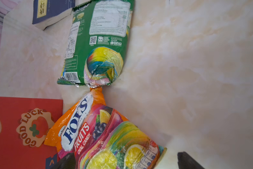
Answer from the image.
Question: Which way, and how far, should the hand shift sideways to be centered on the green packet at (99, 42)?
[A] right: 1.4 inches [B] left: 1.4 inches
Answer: [B]

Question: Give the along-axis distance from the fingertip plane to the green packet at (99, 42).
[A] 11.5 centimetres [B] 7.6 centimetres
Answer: [A]

